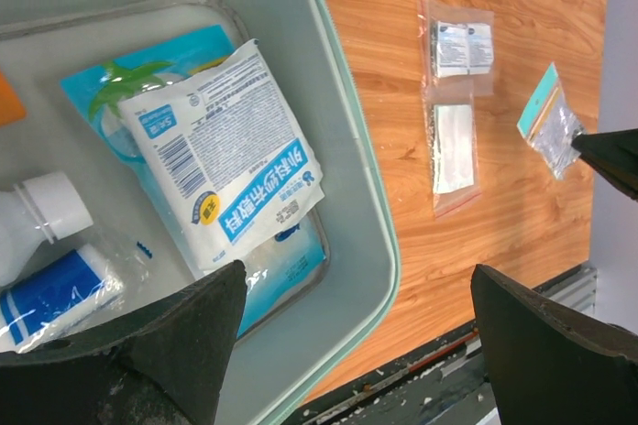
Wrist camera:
Question: How far should the hand move laterally to line up with the white bottle at (x=16, y=219)? Tell me briefly.
Answer: My estimate is 142 millimeters left.

Question: What depth does the camera see the white bottle at (x=16, y=219) at? Tell me briefly.
Answer: That's 162 millimeters.

